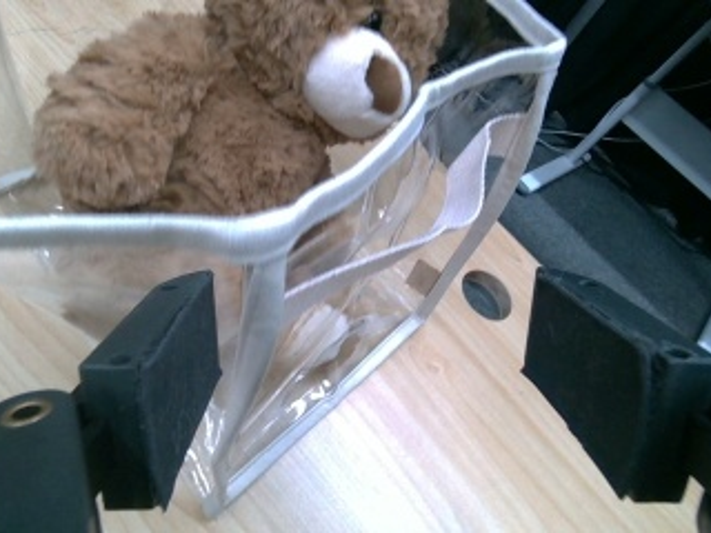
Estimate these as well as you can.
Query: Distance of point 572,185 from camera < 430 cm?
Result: yes
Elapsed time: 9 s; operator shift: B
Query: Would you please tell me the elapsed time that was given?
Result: 9 seconds
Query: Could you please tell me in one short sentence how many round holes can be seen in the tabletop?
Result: There is one round hole in the tabletop.
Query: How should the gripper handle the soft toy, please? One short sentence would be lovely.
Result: Grip it gently but firmly around its soft body and lift it slowly so it doesn't snag on the rim.
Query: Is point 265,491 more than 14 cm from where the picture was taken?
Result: yes
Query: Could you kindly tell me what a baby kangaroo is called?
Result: A joey
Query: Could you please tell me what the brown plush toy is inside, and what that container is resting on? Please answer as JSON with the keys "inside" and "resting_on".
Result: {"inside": "clear plastic bag", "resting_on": "wooden table"}
